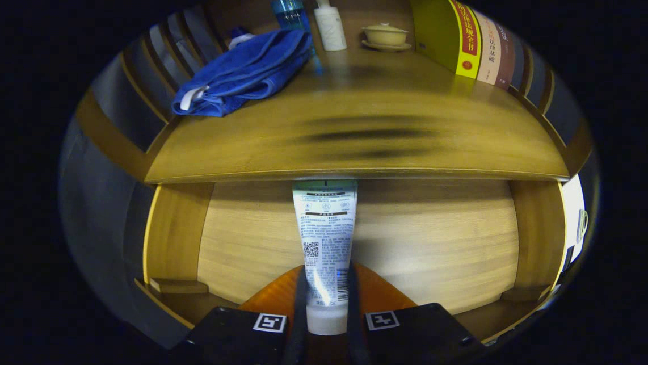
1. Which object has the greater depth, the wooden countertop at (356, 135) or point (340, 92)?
point (340, 92)
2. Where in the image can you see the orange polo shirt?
no orange polo shirt in view
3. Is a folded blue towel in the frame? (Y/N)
Y
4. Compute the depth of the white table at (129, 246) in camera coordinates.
white table not visible
